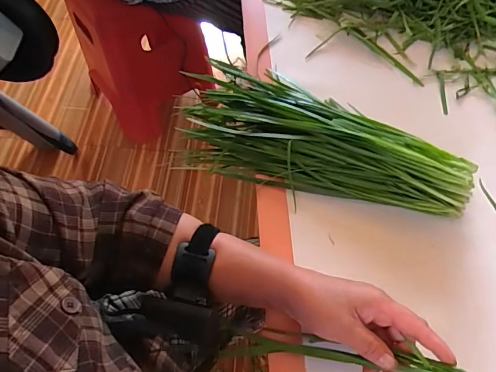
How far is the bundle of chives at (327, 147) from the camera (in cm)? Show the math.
Edges: (182, 109), (473, 176)
Actual span: about 34.5 cm
Apparent span = sqrt((473 - 182)^2 + (176 - 109)^2) = 299 px
Focal length: about 390 px
Distance from the camera = focal length * actual span / apparent span = 390 * 34.5 / 299 = 45.0 cm
